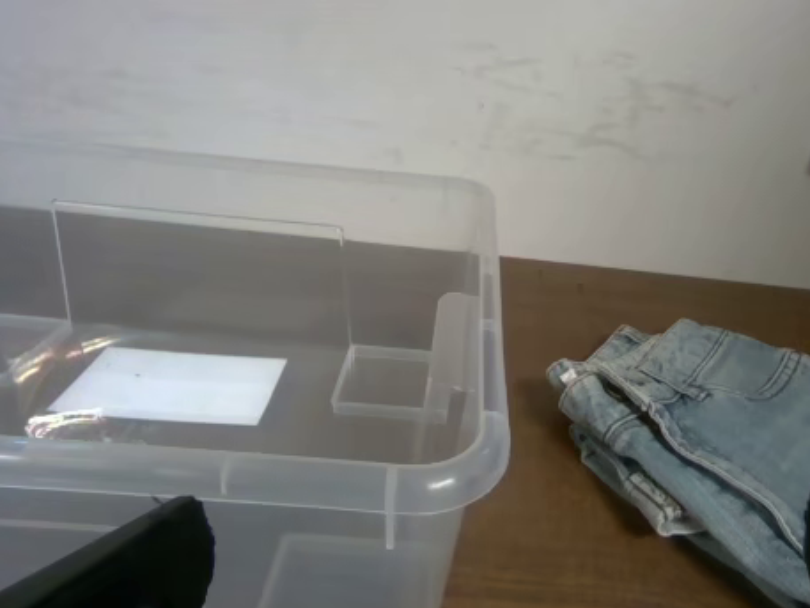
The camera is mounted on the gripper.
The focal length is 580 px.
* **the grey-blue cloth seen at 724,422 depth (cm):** 35.4
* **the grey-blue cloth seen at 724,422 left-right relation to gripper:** right
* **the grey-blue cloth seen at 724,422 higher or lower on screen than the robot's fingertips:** higher
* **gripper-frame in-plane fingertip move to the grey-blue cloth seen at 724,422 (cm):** 14.6 to the right, 13.5 down
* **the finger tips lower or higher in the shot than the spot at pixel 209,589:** higher
